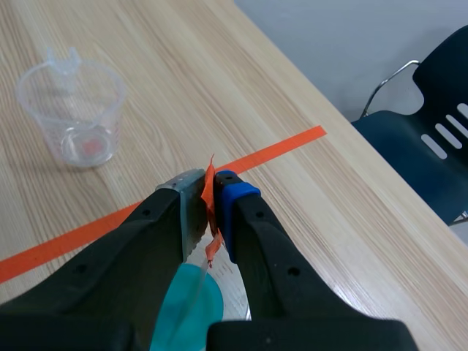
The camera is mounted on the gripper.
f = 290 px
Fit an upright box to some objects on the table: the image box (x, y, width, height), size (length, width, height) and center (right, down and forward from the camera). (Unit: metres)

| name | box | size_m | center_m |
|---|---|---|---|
| clear plastic cup | [17, 48, 108, 119] | [0.114, 0.091, 0.085] | [-0.172, -0.077, 0.320] |

